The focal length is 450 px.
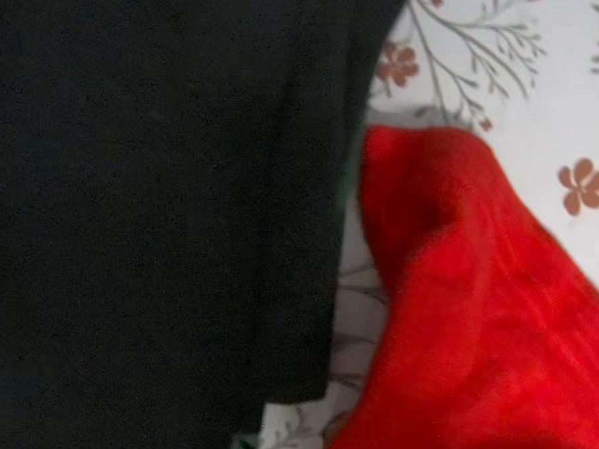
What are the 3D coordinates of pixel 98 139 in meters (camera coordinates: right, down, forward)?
(-0.044, -0.017, 0.099)

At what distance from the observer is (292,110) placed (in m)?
0.10

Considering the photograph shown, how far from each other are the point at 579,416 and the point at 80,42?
0.17 meters

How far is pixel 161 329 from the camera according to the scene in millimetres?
101

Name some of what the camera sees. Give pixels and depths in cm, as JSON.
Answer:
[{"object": "folded black t-shirt", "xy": [1, 174], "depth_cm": 9.8}]

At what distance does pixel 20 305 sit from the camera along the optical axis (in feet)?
0.32

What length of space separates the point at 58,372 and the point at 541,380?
0.450 feet

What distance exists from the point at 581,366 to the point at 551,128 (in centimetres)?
7.2

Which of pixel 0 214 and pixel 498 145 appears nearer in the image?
pixel 0 214

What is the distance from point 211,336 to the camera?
0.334ft

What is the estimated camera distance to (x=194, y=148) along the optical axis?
0.10 m

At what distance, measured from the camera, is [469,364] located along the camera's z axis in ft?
0.45

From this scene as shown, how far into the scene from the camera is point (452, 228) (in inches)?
5.14

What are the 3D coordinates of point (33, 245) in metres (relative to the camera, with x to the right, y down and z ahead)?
(-0.058, 0.005, 0.098)

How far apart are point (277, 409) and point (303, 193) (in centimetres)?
7.1

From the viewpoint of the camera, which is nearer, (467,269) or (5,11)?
(5,11)

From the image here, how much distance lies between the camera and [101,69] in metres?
0.10
